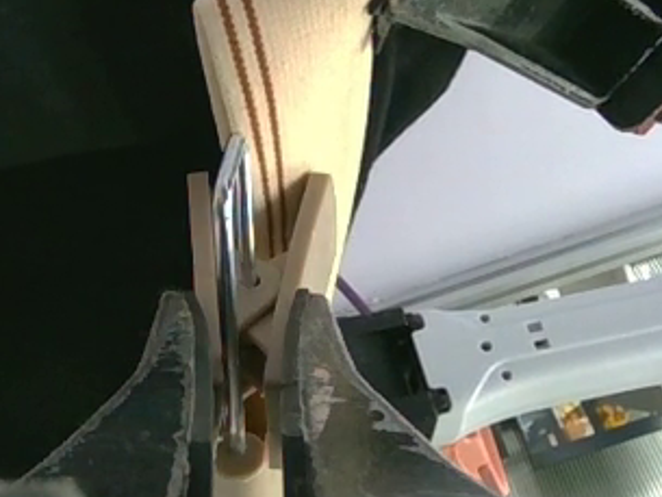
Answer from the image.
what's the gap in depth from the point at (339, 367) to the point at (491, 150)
Estimated 27.9 inches.
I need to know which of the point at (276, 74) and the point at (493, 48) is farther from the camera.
The point at (493, 48) is the farther one.
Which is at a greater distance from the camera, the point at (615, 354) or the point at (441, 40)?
Looks like the point at (615, 354).
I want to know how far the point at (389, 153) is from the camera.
Around 31.7 inches.
